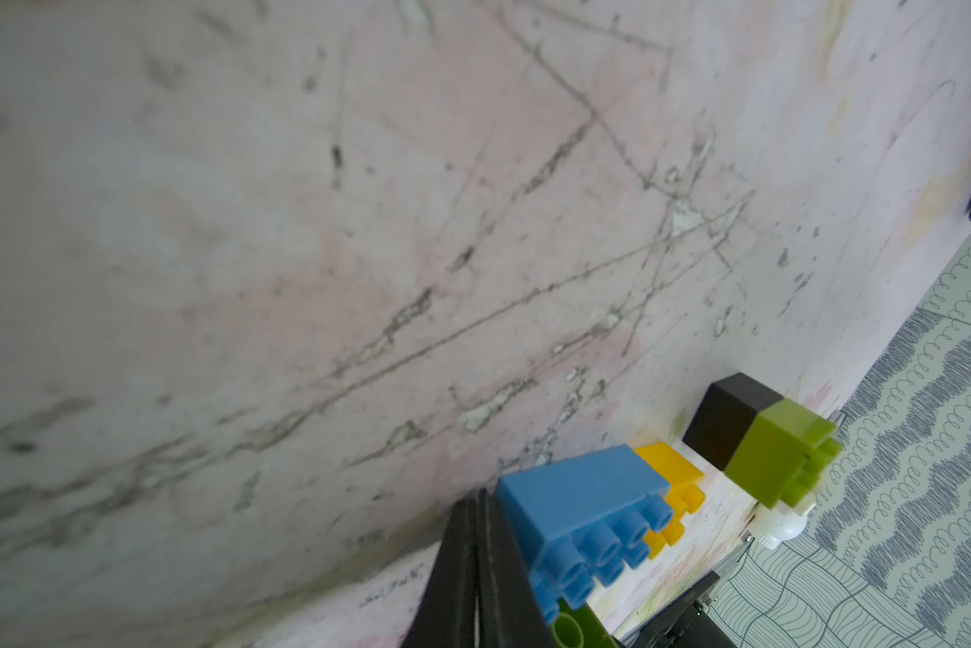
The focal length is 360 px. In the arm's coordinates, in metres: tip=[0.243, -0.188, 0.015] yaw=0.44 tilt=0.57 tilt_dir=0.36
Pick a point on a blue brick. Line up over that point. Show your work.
Blue brick: pixel (584, 504)
Where the gripper would land: (471, 512)
Error right in the picture ≈ 0.026 m
Error up in the picture ≈ 0.001 m
Picture right, in the arm's axes = (cos(yaw), sin(yaw)) = (cos(0.44), sin(0.44)) = (0.905, 0.426)
Picture up, in the arm's axes = (-sin(yaw), cos(yaw)) = (-0.426, 0.905)
Move = error right * picture right + error up * picture up = 0.026 * (0.905, 0.426) + 0.001 * (-0.426, 0.905) = (0.023, 0.012) m
Target = tip + move = (0.243, -0.188) + (0.023, 0.012) = (0.266, -0.176) m
Distance to move = sqrt(0.023^2 + 0.012^2) = 0.026 m
Lined up already (within 0.02 m)? 0.026 >= 0.02, so no
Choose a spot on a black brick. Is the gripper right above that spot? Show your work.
Black brick: pixel (728, 421)
Where the gripper would land: (471, 512)
Error right in the picture ≈ 0.120 m
Error up in the picture ≈ -0.022 m, after correcting for the viewing angle (in raw pixels, the point is above the landing spot)
Picture right, in the arm's axes = (cos(yaw), sin(yaw)) = (cos(0.44), sin(0.44)) = (0.905, 0.426)
Picture up, in the arm's axes = (-sin(yaw), cos(yaw)) = (-0.426, 0.905)
Move = error right * picture right + error up * picture up = 0.120 * (0.905, 0.426) + (-0.022) * (-0.426, 0.905) = (0.118, 0.031) m
Target = tip + move = (0.243, -0.188) + (0.118, 0.031) = (0.361, -0.157) m
Distance to move = sqrt(0.118^2 + 0.031^2) = 0.122 m
Lined up (within 0.02 m)? 0.122 >= 0.02, so no
